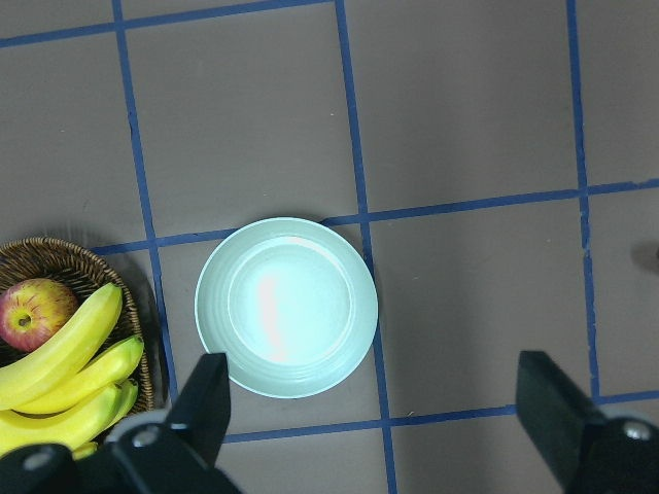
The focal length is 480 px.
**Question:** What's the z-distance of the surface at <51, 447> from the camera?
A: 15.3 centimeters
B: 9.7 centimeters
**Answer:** B

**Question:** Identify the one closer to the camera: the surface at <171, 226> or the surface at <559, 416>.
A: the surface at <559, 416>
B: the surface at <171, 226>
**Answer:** A

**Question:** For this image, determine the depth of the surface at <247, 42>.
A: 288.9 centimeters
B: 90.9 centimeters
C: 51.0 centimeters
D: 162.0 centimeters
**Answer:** C

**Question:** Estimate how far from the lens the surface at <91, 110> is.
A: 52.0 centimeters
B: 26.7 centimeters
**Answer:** A

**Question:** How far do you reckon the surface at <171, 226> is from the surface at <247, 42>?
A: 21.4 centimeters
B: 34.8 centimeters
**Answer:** A

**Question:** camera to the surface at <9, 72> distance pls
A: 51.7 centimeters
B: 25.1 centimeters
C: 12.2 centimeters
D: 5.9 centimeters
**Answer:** A

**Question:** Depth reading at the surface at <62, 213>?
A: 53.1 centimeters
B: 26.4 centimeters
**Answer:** A

